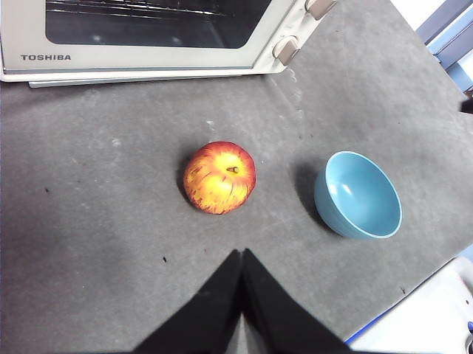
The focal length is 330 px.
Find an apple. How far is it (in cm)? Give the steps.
Position in the image: (219, 178)
Edges: (200, 209), (239, 147)
Apparent span = √((239 - 200)² + (209 - 147)²) = 73 px
Actual span ≈ 7.7 cm
Distance from the camera = focal length × actual span / apparent span = 330 × 7.7 / 73 = 34.8 cm
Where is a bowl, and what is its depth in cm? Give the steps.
Position in the image: (358, 195)
Edges: (313, 195), (397, 195)
Apparent span = 397 - 313 = 84 px
Actual span ≈ 11.4 cm
Distance from the camera = focal length × actual span / apparent span = 330 × 11.4 / 84 = 44.8 cm
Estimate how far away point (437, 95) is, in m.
0.82
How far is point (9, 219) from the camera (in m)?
0.29
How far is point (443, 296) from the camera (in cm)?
47.7
